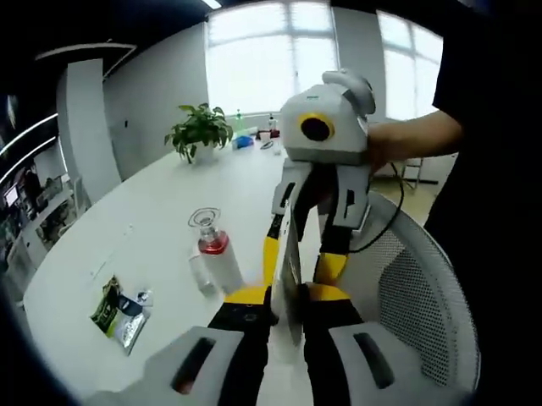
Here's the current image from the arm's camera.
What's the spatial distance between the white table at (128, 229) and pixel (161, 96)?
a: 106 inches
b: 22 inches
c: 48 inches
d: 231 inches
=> a
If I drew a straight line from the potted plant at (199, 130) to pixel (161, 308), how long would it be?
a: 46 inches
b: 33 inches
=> b
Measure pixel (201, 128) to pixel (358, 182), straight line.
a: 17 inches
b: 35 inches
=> b
